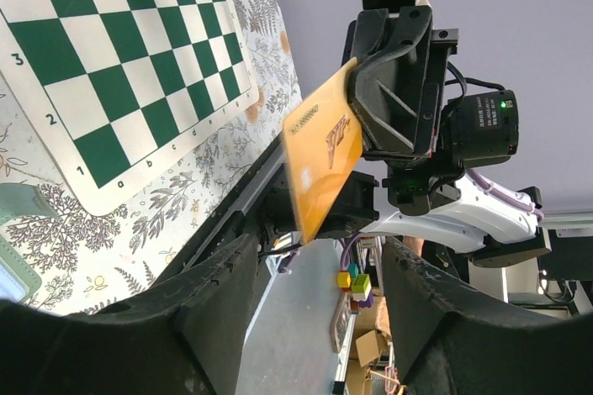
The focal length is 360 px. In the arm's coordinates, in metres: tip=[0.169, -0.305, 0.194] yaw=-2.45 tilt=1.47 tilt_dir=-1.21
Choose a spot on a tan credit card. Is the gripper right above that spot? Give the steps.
Tan credit card: pixel (321, 132)
Where the gripper would land: (13, 263)
Gap right in the image: about -0.018 m (as if seen from straight overhead; perspective puts the point's pixel right of the landing spot)
Gap up in the image: about 0.041 m
Image right, in the arm's axes = (cos(yaw), sin(yaw)) = (cos(-2.45), sin(-2.45)) = (-0.770, -0.638)
Image up, in the arm's axes = (-sin(yaw), cos(yaw)) = (0.638, -0.770)
Move = gap right * image right + gap up * image up = -0.018 * (-0.770, -0.638) + 0.041 * (0.638, -0.770) = (0.040, -0.020) m
Target = tip + move = (0.169, -0.305) + (0.040, -0.020) = (0.209, -0.325) m
Distance to move = sqrt(0.040^2 + (-0.020)^2) = 0.045 m
Lined up (within 0.02 m)? 0.045 >= 0.02, so no
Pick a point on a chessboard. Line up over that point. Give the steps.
Chessboard: pixel (125, 67)
Where the gripper would land: (13, 263)
Gap right in the image: about 0.041 m
Gap up in the image: about 0.167 m
Image right, in the arm's axes = (cos(yaw), sin(yaw)) = (cos(-2.45), sin(-2.45)) = (-0.770, -0.638)
Image up, in the arm's axes = (-sin(yaw), cos(yaw)) = (0.638, -0.770)
Move = gap right * image right + gap up * image up = 0.041 * (-0.770, -0.638) + 0.167 * (0.638, -0.770) = (0.075, -0.155) m
Target = tip + move = (0.169, -0.305) + (0.075, -0.155) = (0.244, -0.460) m
Distance to move = sqrt(0.075^2 + (-0.155)^2) = 0.172 m
Lined up already (within 0.02 m)? 0.172 >= 0.02, so no
